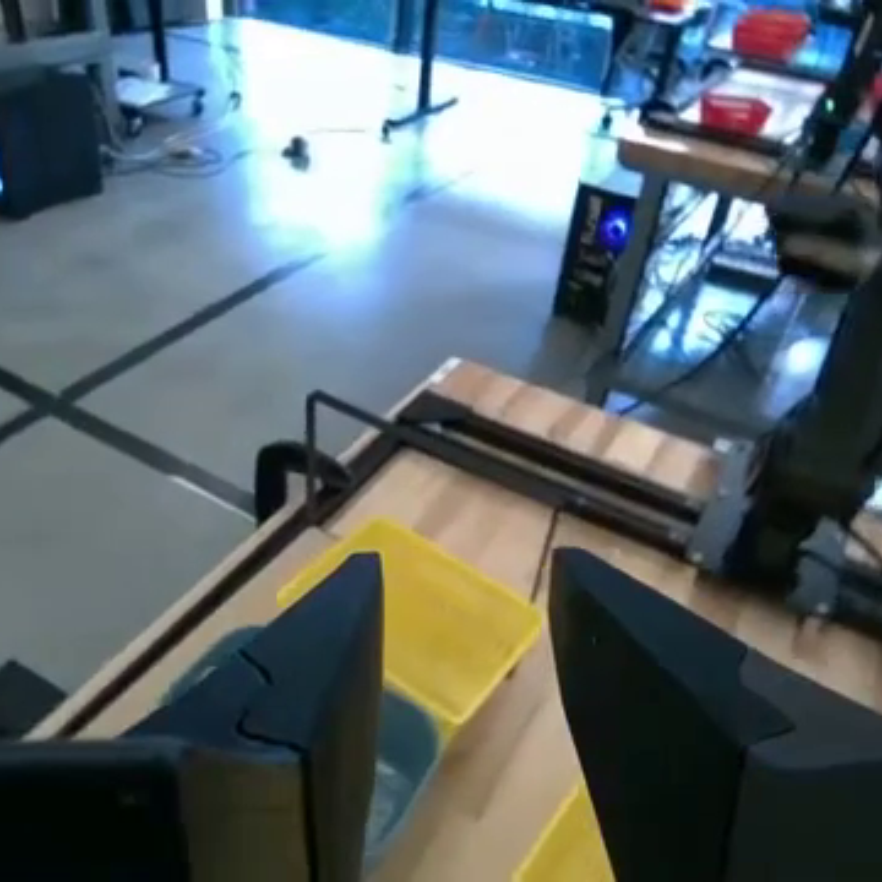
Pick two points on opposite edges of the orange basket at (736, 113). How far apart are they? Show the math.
Real span: about 15.4 cm
Edges: (702, 108), (767, 119)
Span in the image = sqrt((767 - 702)^2 + (119 - 108)^2) = 66 px
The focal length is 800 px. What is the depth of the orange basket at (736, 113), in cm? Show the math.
Distance = focal length * real span / span in the image = 800 * 15.4 / 66 = 186.7 cm
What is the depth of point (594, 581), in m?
0.093
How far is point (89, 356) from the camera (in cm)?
252.3
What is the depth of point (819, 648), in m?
0.671
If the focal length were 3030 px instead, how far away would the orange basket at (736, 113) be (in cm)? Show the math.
Distance = focal length * real span / span in the image = 3030 * 15.4 / 66 = 707.0 cm
